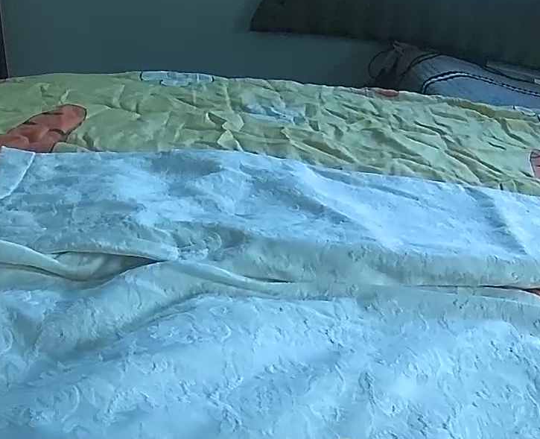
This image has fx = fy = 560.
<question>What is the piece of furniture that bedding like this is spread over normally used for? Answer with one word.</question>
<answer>Sleeping</answer>
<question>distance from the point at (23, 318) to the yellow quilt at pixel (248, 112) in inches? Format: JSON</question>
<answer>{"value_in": 17.9}</answer>
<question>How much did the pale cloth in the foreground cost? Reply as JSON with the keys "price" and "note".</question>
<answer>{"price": null, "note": "The photo does not show what the cloth cost."}</answer>
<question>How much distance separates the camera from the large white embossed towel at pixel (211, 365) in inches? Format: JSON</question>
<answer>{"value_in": 9.7}</answer>
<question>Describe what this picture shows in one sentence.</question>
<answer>A pale, textured cloth lies in folds over a wrinkled yellow-green fabric with orange patches, with a plain wall and a striped item in the background.</answer>
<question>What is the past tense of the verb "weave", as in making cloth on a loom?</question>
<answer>Wove</answer>
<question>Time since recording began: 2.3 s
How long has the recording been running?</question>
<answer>2.3 seconds</answer>
